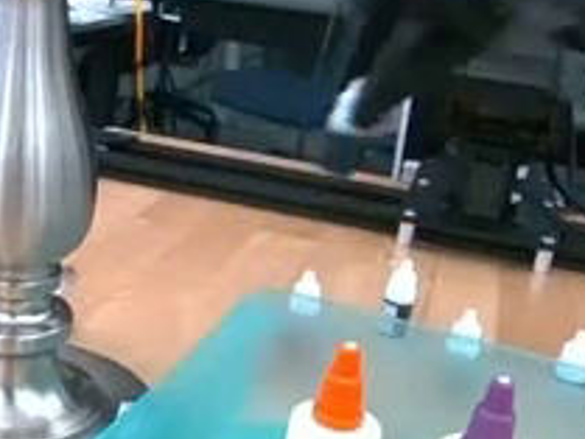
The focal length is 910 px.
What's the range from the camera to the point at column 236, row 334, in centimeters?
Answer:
42.9 centimeters
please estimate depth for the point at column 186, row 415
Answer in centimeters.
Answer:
38.5 centimeters
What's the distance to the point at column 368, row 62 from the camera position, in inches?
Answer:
18.5 inches
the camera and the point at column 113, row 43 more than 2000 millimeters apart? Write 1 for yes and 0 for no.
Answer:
0
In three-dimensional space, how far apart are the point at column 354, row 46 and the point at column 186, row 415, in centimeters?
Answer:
20.8 centimeters
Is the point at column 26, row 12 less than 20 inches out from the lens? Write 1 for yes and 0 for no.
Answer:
1
